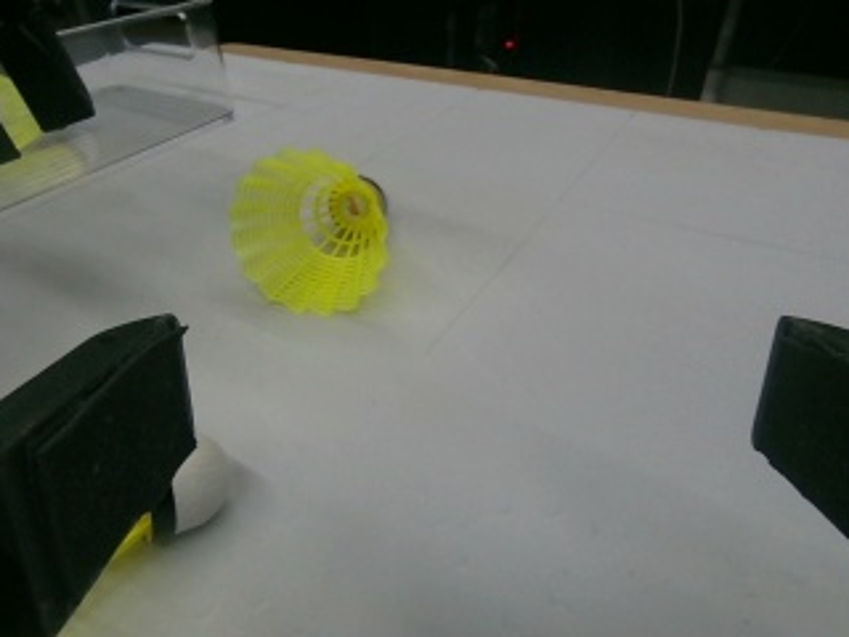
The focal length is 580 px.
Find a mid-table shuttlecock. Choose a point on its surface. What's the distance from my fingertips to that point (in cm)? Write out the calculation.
Where the fingertips would meet: at (469, 352), depth ≈ 11.2 cm
Mid-table shuttlecock: at (314, 232), depth ≈ 23.5 cm
Forward = object depth - fingertip depth = 23.5 - 11.2 = 12.3 cm
Right of the fingertips ≈ -5.3 cm
Down from the fingertips ≈ -4.2 cm
Straight-line distance = √(forward² + right² + down²) = √(12.3² + (-5.3)² + (-4.2)²) = 14.0 cm
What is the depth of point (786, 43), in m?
1.291
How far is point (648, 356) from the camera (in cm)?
20.5
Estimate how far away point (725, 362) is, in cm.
20.2
